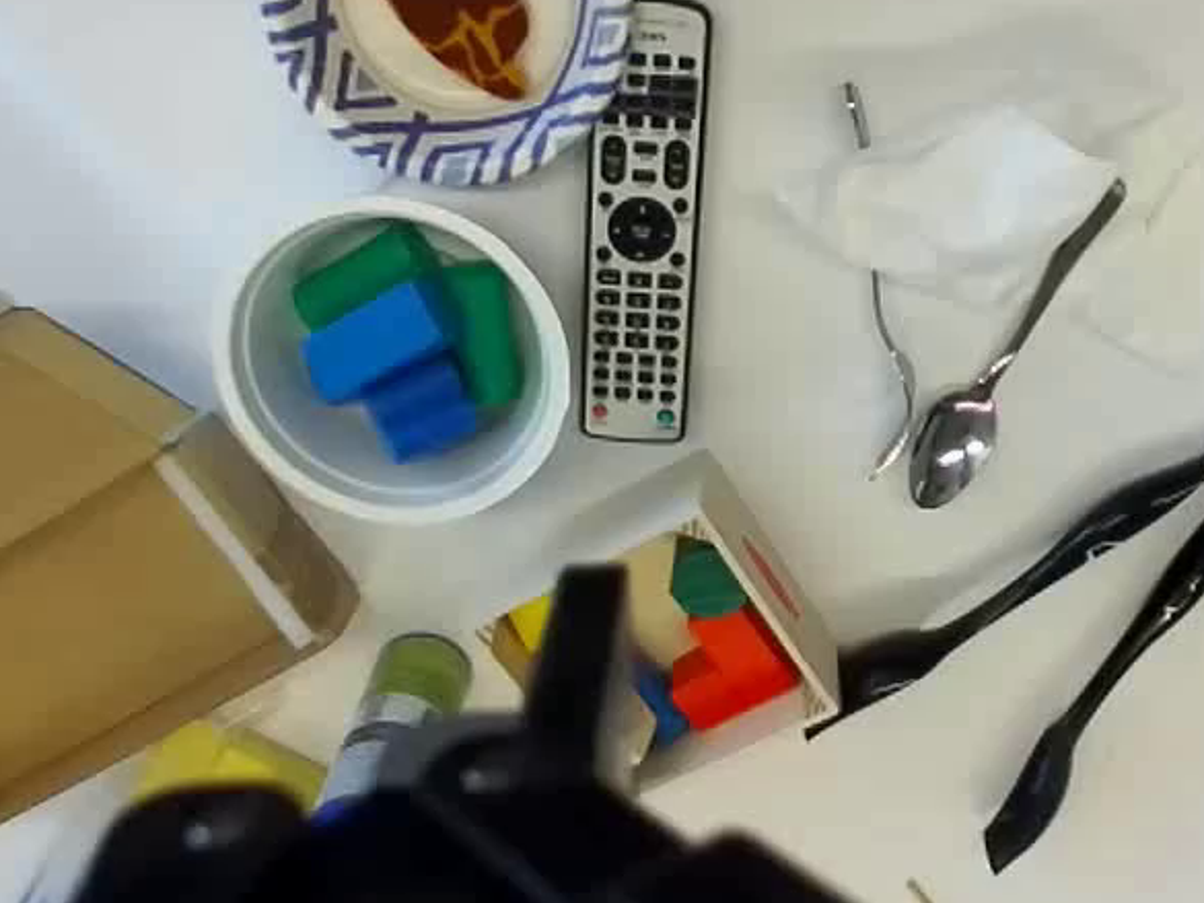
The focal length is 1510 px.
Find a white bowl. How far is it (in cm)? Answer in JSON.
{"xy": [313, 441], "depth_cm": 71.1}
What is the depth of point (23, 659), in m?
0.822
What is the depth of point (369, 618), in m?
0.809
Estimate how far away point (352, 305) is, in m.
0.680
